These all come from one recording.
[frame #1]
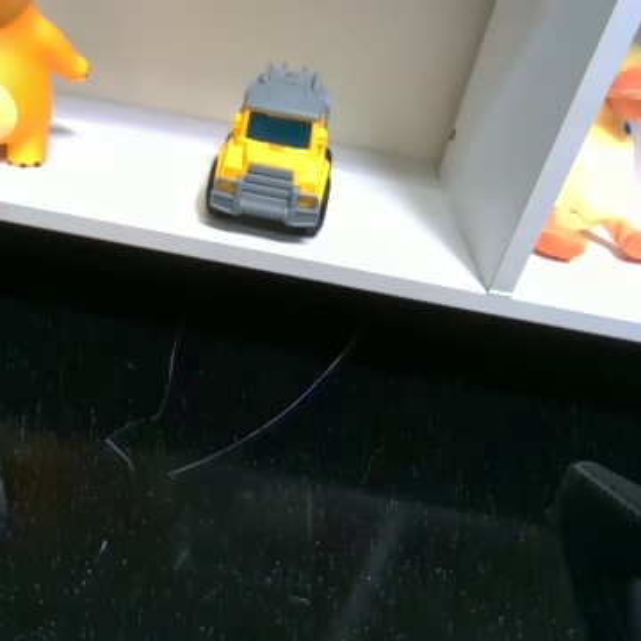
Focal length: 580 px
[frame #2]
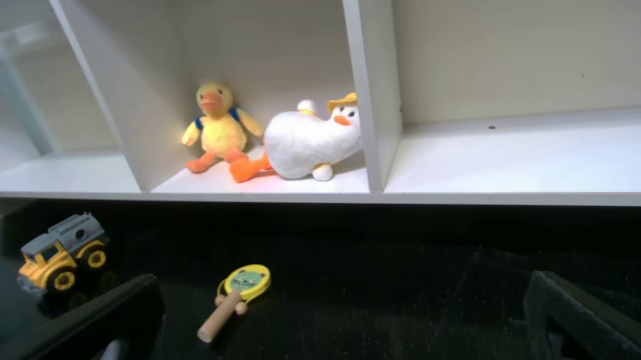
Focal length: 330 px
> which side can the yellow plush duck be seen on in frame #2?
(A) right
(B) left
(B) left
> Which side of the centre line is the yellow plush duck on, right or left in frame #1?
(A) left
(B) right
(B) right
